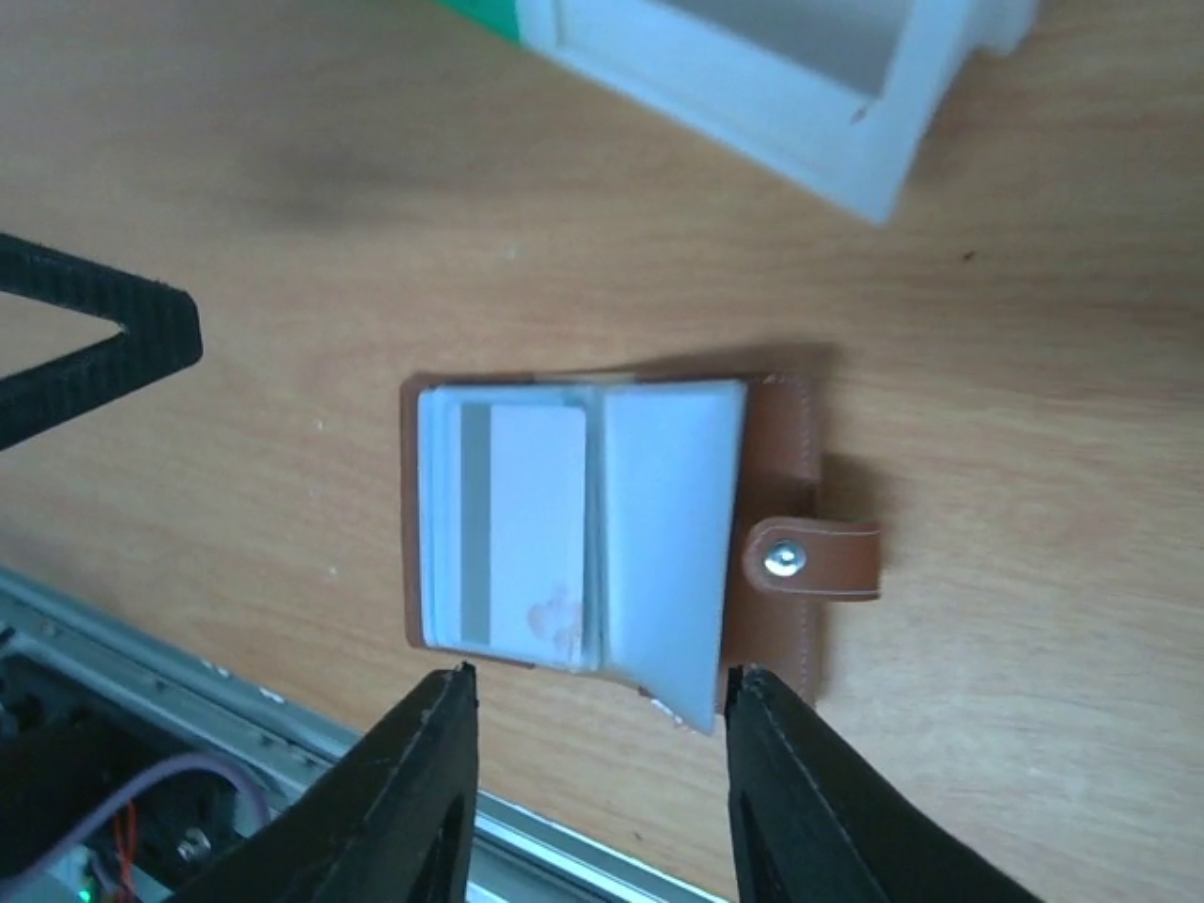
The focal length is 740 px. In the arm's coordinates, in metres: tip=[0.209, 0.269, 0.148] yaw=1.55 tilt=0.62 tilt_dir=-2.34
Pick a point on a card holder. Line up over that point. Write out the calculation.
Card holder: pixel (787, 563)
Spot straight below the gripper: (797, 562)
Error right in the image ≈ -0.003 m
Error up in the image ≈ 0.000 m
Image right, in the arm's axes = (cos(yaw), sin(yaw)) = (cos(1.55), sin(1.55)) = (0.021, 1.000)
Image up, in the arm's axes = (-sin(yaw), cos(yaw)) = (-1.000, 0.021)
Move = error right × image right + error up × image up = -0.003 × (0.021, 1.000) + 0.000 × (-1.000, 0.021) = (0.000, -0.003) m
New position = tip + move = (0.209, 0.269) + (0.000, -0.003) = (0.209, 0.266) m
Length of the move = √(0.000² + (-0.003)²) = 0.003 m
Lined up to begin with (within 0.02 m)? 0.003 < 0.02, so yes
